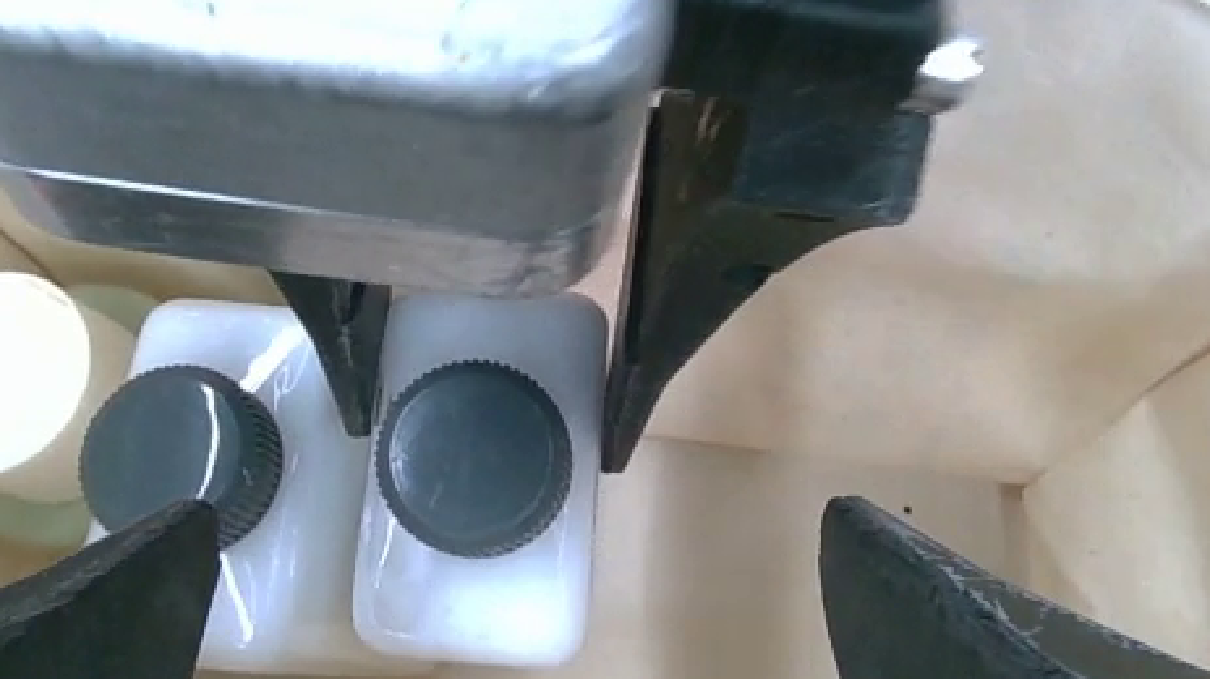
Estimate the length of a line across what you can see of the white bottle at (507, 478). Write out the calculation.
Actual size ≈ 4.4 cm
Edges: (374, 468), (596, 485)
Size in the image = √((596 - 374)² + (485 - 468)²) = 223 px
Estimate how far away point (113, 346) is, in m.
0.224
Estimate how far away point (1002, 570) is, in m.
0.340
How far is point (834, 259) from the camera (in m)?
0.252
